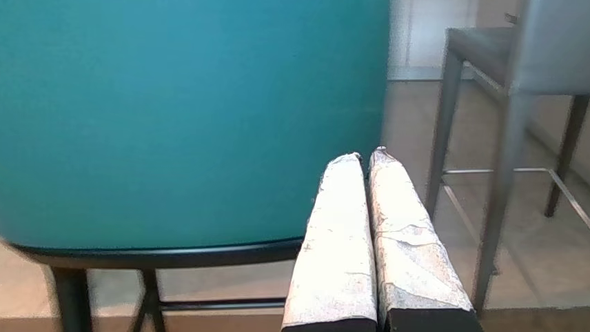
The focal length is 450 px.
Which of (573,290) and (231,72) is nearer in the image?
(231,72)

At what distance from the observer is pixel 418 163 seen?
1.750 m

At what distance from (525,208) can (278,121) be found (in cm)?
138.3

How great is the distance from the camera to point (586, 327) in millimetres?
983

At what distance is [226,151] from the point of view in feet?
1.063

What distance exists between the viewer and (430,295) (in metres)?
0.080

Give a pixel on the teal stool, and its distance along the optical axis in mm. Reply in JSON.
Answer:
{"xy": [143, 89], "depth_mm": 296}

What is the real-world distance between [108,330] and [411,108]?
68.47 inches

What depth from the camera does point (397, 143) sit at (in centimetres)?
193.1

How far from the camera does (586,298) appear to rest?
1062 millimetres

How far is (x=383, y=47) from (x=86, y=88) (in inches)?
7.89

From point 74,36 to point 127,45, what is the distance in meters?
0.031

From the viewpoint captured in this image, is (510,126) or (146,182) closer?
(146,182)

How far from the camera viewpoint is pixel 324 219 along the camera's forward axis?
10.3 centimetres

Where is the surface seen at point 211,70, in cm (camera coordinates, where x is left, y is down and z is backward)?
(5.2, -6.0, -29.1)

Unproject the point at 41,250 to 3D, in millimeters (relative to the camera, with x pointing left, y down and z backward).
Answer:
(216, 73, -392)

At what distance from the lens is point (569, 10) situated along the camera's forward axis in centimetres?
72.4

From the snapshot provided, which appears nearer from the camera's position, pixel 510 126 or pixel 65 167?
pixel 65 167
